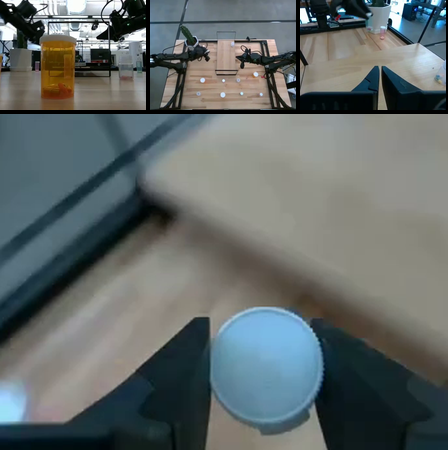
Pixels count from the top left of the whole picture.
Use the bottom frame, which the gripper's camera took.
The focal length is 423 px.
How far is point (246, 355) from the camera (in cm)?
9.6
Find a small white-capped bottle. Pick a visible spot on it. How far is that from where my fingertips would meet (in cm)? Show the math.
Where the fingertips would meet: pixel (261, 338), depth ≈ 11.0 cm
Small white-capped bottle: pixel (264, 367), depth ≈ 9.4 cm
Ahead = object depth − fingertip depth = 9.4 − 11.0 = -1.6 cm
Right of the fingertips ≈ -0.1 cm
Down from the fingertips ≈ 0.4 cm
Total distance = √(ahead² + right² + down²) = √((-1.6)² + (-0.1)² + 0.4²) = 1.7 cm
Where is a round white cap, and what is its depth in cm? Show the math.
Location: (264, 339)
Opposite edges: (265, 307), (265, 434)
Size in pixels = 434 − 307 = 127 px
Real size ≈ 2.9 cm
Depth = focal length × real size / size in pixels = 423 × 2.9 / 127 = 9.7 cm
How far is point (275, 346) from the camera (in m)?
0.10
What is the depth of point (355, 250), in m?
0.23
